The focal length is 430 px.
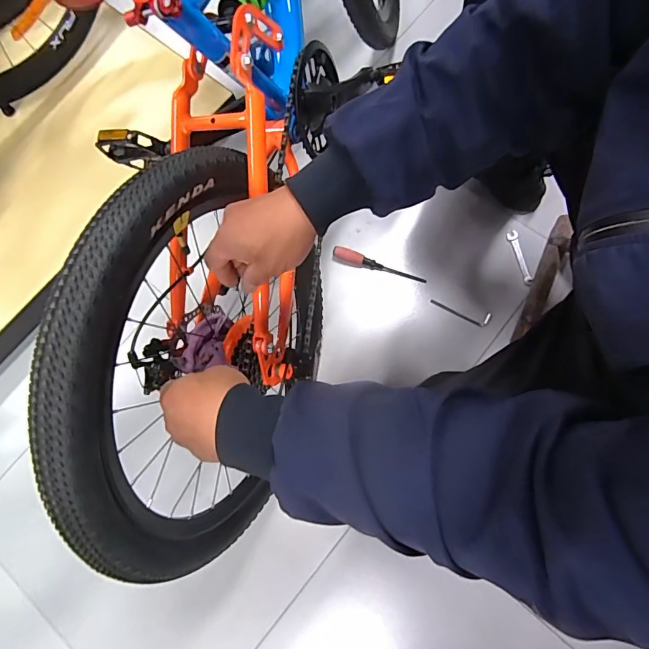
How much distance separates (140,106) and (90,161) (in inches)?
6.60

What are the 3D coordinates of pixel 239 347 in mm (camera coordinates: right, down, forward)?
(-111, 30, 555)

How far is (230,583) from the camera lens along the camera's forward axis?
30.65 inches

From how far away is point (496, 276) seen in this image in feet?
2.868

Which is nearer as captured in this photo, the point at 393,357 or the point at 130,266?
the point at 130,266

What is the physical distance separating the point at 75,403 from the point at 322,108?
50.4 centimetres

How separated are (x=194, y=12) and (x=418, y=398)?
17.92 inches

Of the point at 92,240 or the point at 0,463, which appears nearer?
the point at 92,240

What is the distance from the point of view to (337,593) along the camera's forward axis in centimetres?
89.1

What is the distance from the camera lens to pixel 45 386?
341 millimetres

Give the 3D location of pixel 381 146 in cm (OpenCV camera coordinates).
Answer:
(4.9, -15.2, 36.3)

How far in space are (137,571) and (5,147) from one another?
0.968 metres

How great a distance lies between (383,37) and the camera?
2.999 ft

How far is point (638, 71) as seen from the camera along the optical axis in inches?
10.64

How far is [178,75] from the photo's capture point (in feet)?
3.132

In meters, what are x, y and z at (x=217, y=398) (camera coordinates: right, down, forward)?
(-0.092, 0.063, 0.365)

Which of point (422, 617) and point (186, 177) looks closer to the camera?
point (186, 177)

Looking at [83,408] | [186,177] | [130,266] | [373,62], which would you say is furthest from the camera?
[373,62]

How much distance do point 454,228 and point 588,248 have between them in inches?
24.79

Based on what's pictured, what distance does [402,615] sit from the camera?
852 mm

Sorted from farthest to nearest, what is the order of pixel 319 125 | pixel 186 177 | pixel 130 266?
pixel 319 125 > pixel 186 177 > pixel 130 266

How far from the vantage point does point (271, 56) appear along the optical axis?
57.2 cm

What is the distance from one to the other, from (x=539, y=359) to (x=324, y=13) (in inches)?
42.65
